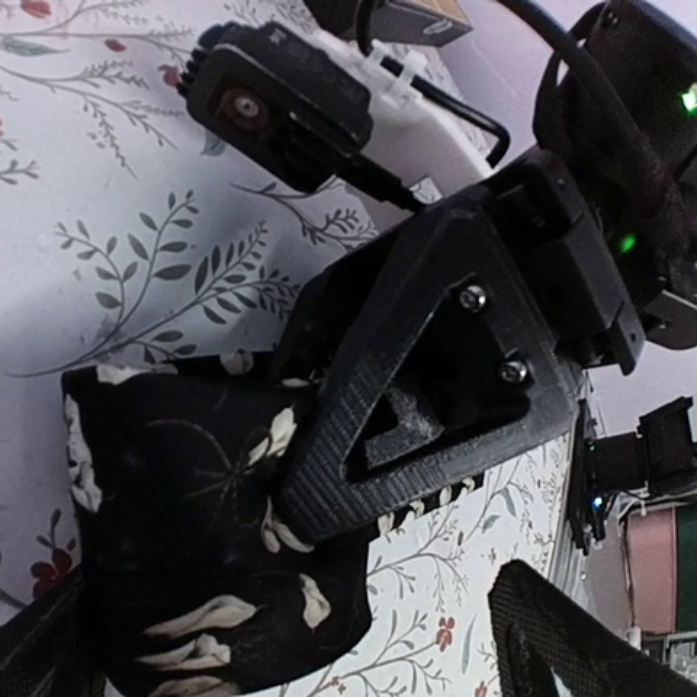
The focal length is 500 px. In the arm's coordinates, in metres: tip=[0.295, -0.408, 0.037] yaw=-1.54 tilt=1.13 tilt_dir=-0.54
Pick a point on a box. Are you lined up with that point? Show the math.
Box: pixel (423, 22)
Where the gripper would land, going straight down: (302, 591)
Offset right in the image: about 0.135 m
Offset up in the image: about 0.376 m
Image right, in the arm's axes = (cos(yaw), sin(yaw)) = (cos(-1.54), sin(-1.54)) = (0.031, -1.000)
Image up, in the arm's axes = (-sin(yaw), cos(yaw)) = (1.000, 0.031)
Move = offset right * image right + offset up * image up = 0.135 * (0.031, -1.000) + 0.376 * (1.000, 0.031) = (0.380, -0.123) m
Goal = tip + move = (0.295, -0.408) + (0.380, -0.123) = (0.675, -0.531) m
Distance to move = sqrt(0.380^2 + (-0.123)^2) = 0.399 m
Lined up (within 0.02 m)? 0.399 >= 0.02, so no
